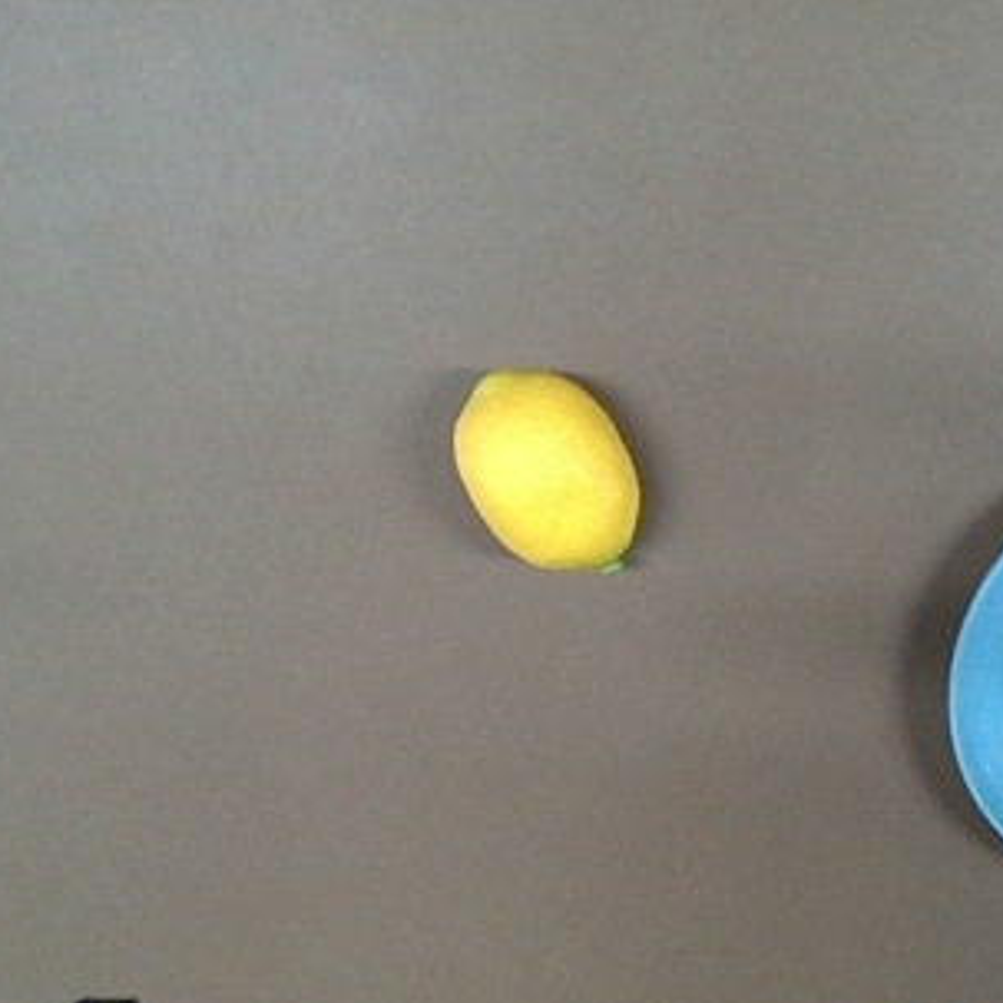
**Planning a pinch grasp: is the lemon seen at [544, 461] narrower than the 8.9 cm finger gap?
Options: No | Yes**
Yes

